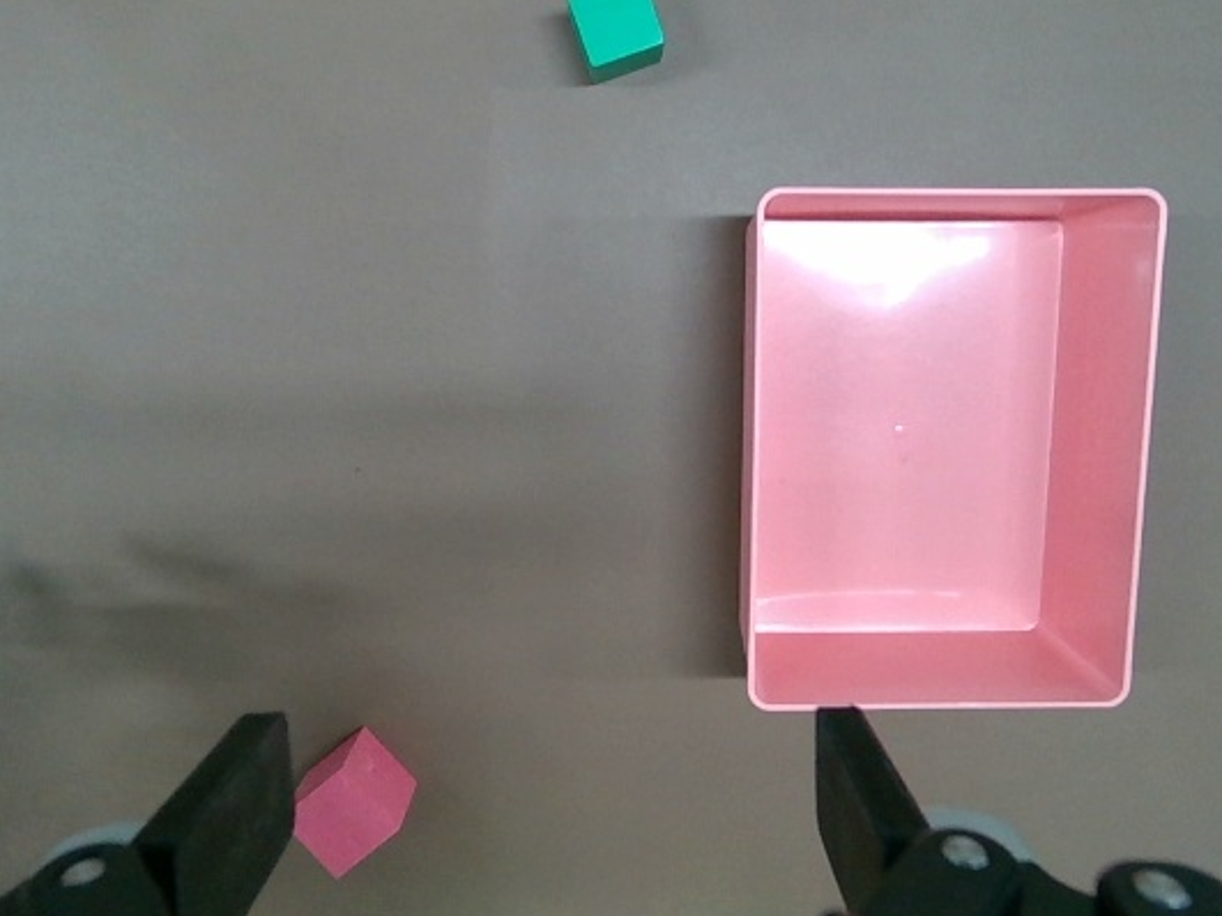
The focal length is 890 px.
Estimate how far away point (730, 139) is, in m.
0.606
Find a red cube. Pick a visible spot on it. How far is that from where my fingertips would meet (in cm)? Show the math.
Where the fingertips would meet: pixel (554, 721), depth: about 16.4 cm
Red cube: pixel (355, 799), depth: about 58.2 cm
Ahead = object depth - fingertip depth = 58.2 - 16.4 = 41.8 cm
Right of the fingertips: about -15.9 cm
Down from the fingertips: about 20.5 cm
Distance = sqrt(ahead^2 + right^2 + down^2) = sqrt(41.8^2 + (-15.9)^2 + 20.5^2) = 49.2 cm
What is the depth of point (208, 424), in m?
0.632
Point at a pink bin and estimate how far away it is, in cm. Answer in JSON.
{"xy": [1103, 454], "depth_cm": 56.9}
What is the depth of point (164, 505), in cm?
63.9
